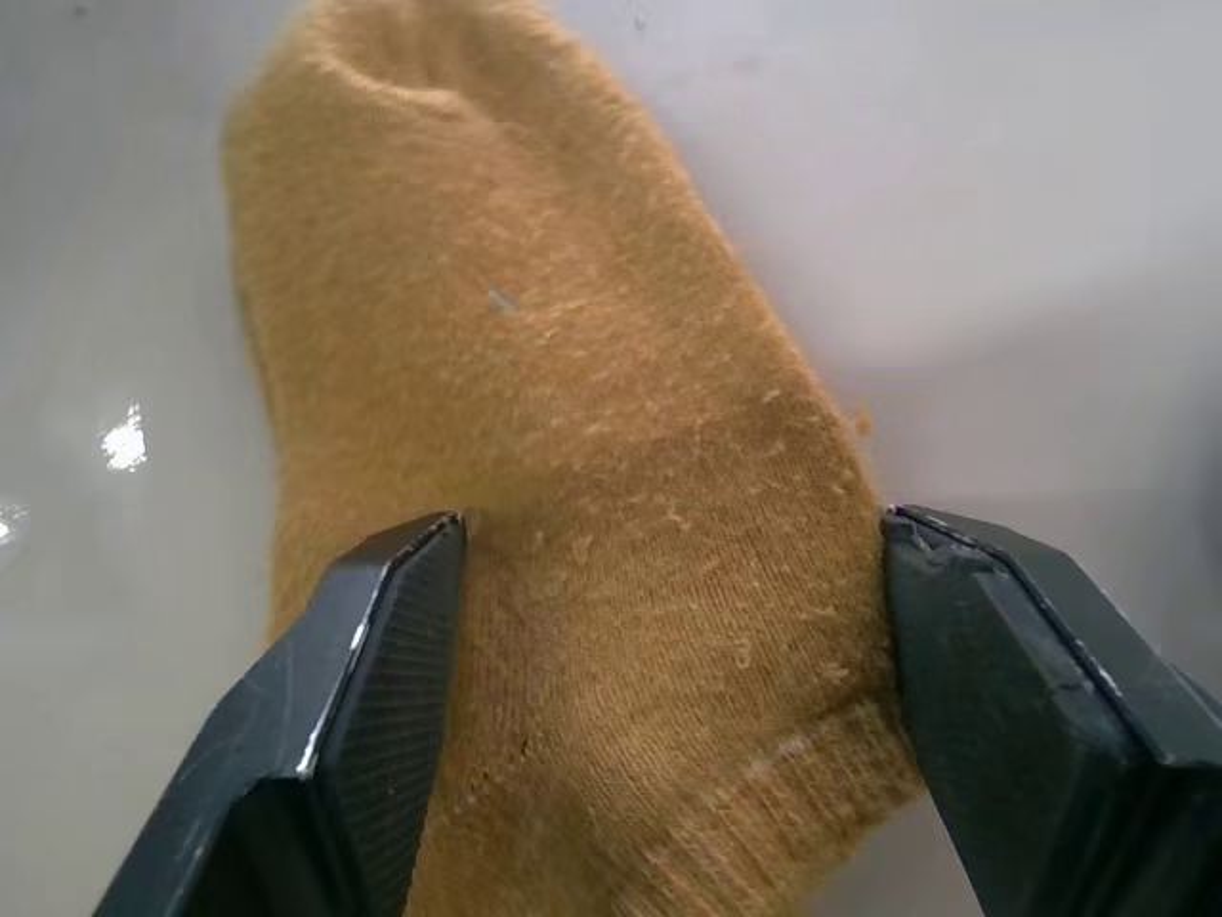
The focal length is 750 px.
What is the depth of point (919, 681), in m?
0.082
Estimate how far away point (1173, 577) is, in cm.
9.3
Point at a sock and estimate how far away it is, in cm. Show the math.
Position in the image: (506, 323)
Endpoints: (279, 498), (838, 414)
Span in the image = sqrt((838 - 279)^2 + (498 - 414)^2) = 565 px
Physical span ≈ 8.1 cm
Distance = focal length * physical span / span in the image = 750 * 8.1 / 565 = 10.8 cm
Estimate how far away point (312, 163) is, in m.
0.115
